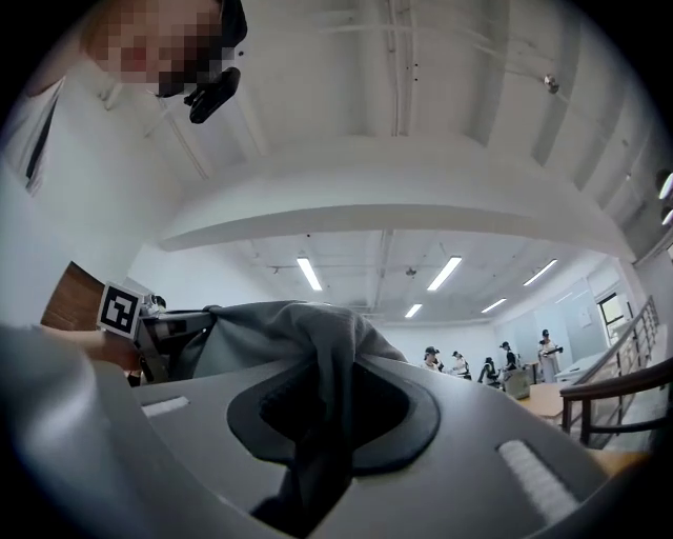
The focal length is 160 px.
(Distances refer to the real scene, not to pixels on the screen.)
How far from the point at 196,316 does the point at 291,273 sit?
4.19 meters

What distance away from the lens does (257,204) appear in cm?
117.8

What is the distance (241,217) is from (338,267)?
9.877 feet

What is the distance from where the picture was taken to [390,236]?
2.94 m

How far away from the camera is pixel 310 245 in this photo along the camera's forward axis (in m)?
3.38

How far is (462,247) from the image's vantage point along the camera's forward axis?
3156mm

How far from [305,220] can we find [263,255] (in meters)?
2.68

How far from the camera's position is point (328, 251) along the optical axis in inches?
138.10

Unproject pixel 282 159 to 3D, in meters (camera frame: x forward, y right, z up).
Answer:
(1.562, -0.589, 1.314)

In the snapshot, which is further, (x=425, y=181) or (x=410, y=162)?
(x=410, y=162)

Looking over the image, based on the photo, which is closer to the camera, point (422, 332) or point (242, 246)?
point (242, 246)

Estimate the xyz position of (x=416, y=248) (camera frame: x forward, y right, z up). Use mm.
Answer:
(3371, 1906, 557)

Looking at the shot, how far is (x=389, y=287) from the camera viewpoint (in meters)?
4.77

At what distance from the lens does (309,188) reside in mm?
1152

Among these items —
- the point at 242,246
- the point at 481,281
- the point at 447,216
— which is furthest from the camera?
the point at 481,281

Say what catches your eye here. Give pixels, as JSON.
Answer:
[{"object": "garment", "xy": [303, 327]}]

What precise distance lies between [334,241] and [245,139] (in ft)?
7.62

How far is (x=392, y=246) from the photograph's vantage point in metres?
3.34
